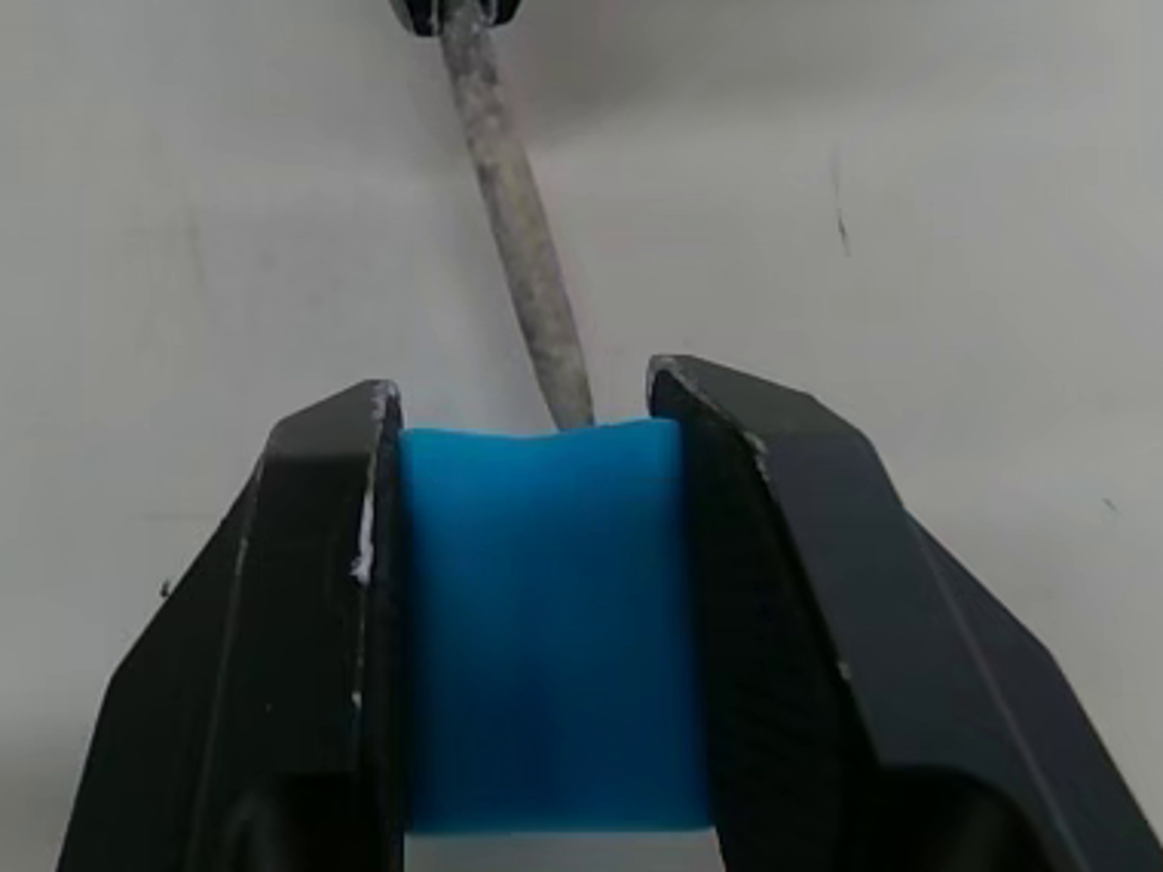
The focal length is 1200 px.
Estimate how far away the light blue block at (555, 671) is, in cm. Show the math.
Physical size ≈ 2.7 cm
Opposite edges: (550, 435), (560, 829)
Size in the image = √((560 − 550)² + (829 − 435)²) = 394 px
Distance = focal length × physical size / size in the image = 1200 × 2.7 / 394 = 8.2 cm
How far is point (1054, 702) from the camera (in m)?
0.062
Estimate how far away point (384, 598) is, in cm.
7.1
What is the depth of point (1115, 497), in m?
0.117
